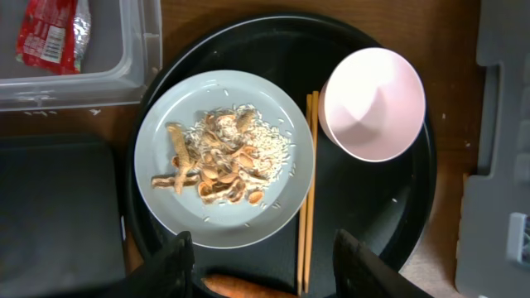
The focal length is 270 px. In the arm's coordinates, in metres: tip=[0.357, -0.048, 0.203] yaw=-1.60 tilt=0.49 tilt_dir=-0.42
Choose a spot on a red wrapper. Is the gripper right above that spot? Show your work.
Red wrapper: pixel (46, 38)
Spot straight below the gripper: (228, 179)
Error right in the image ≈ -0.170 m
Error up in the image ≈ 0.133 m
Image right, in the arm's axes = (cos(yaw), sin(yaw)) = (cos(-1.60), sin(-1.60)) = (-0.029, -1.000)
Image up, in the arm's axes = (-sin(yaw), cos(yaw)) = (1.000, -0.029)
Move = error right × image right + error up × image up = -0.170 × (-0.029, -1.000) + 0.133 × (1.000, -0.029) = (0.138, 0.166) m
Target = tip + move = (0.357, -0.048) + (0.138, 0.166) = (0.495, 0.118) m
Length of the move = √(0.138² + 0.166²) = 0.216 m
Lined up (within 0.02 m)? 0.216 ≥ 0.02, so no
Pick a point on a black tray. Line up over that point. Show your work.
Black tray: pixel (286, 46)
Spot straight below the gripper: (228, 179)
Error right in the image ≈ 0.065 m
Error up in the image ≈ 0.150 m
Image right, in the arm's axes = (cos(yaw), sin(yaw)) = (cos(-1.60), sin(-1.60)) = (-0.029, -1.000)
Image up, in the arm's axes = (-sin(yaw), cos(yaw)) = (1.000, -0.029)
Move = error right × image right + error up × image up = 0.065 × (-0.029, -1.000) + 0.150 × (1.000, -0.029) = (0.148, -0.069) m
Target = tip + move = (0.357, -0.048) + (0.148, -0.069) = (0.505, -0.117) m
Length of the move = √(0.148² + (-0.069)²) = 0.163 m
Lined up already (within 0.02 m)? 0.163 ≥ 0.02, so no
